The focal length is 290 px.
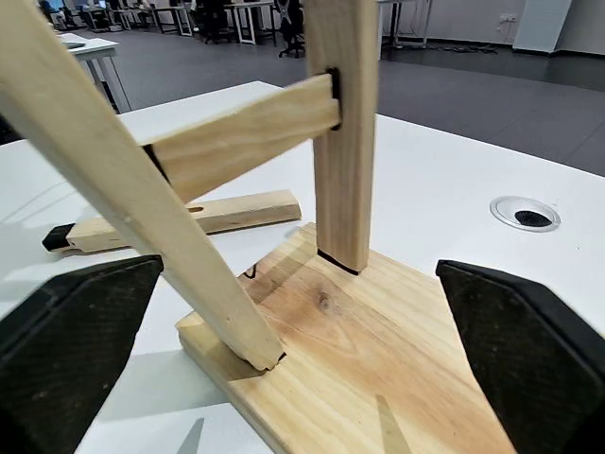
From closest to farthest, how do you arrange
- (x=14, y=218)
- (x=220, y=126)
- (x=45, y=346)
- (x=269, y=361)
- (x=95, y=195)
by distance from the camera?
(x=45, y=346) < (x=95, y=195) < (x=220, y=126) < (x=269, y=361) < (x=14, y=218)

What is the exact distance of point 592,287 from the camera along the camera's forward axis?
8.35 inches

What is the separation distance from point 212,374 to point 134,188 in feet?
0.38

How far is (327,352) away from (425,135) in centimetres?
38.8

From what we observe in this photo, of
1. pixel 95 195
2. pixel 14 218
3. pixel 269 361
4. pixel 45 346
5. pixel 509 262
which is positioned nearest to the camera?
pixel 45 346

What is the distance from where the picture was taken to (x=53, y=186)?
0.37 m

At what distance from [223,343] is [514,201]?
0.31m

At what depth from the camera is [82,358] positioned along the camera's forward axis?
6.3 centimetres

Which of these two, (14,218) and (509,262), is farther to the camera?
(14,218)

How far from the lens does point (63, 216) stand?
317 mm

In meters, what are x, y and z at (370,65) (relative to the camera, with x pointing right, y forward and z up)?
(0.037, 0.153, 0.095)

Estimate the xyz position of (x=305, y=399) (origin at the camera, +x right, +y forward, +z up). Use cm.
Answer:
(0.2, 14.5, -7.8)

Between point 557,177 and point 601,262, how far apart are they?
0.14 meters

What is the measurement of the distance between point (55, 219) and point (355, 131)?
336 mm

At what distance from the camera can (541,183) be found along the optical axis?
319 millimetres

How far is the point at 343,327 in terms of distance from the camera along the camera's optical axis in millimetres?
174

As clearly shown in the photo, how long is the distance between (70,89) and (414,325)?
185 mm

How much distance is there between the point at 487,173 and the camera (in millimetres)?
341

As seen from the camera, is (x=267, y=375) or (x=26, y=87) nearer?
(x=26, y=87)

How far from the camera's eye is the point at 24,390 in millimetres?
49

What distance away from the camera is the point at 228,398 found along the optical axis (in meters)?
0.16

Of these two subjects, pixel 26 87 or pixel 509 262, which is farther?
pixel 509 262

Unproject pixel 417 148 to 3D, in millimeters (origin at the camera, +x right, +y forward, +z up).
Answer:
(162, 401, 135)
